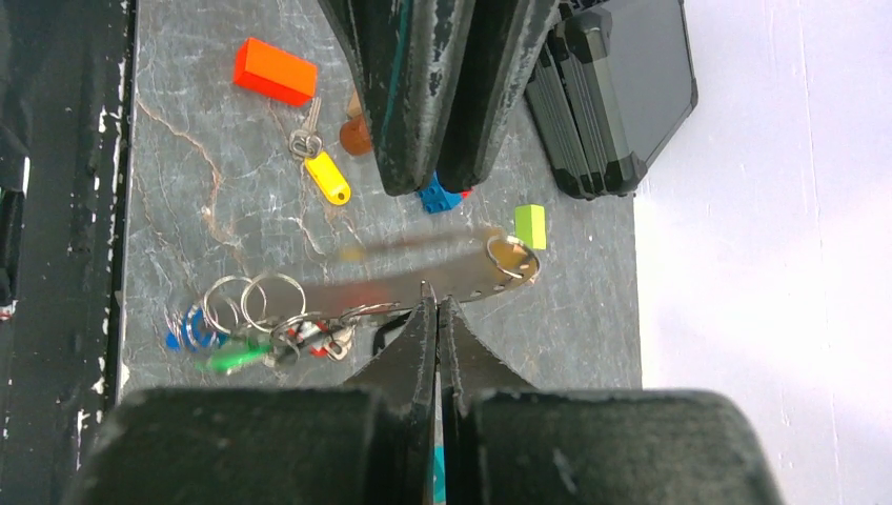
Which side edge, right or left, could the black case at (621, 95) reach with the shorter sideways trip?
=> right
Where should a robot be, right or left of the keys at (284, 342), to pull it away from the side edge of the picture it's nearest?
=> right
